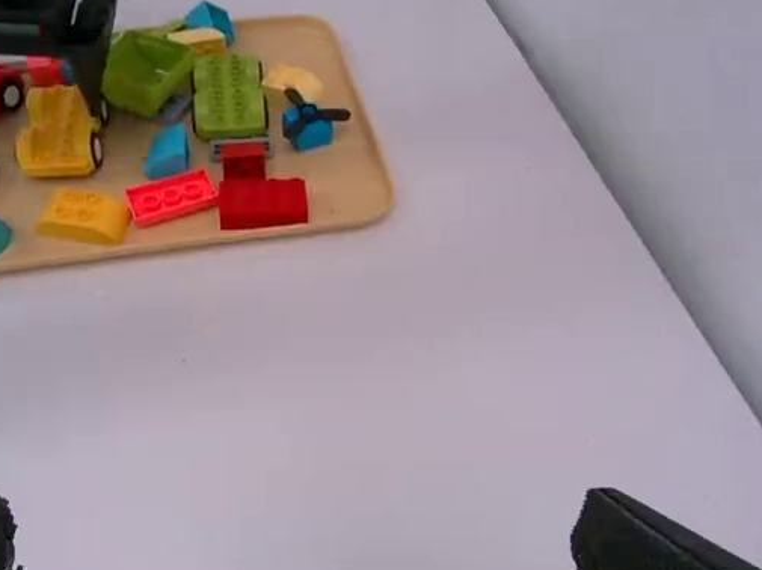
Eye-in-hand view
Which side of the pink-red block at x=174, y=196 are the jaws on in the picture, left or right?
Right.
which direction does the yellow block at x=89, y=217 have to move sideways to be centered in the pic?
Right.
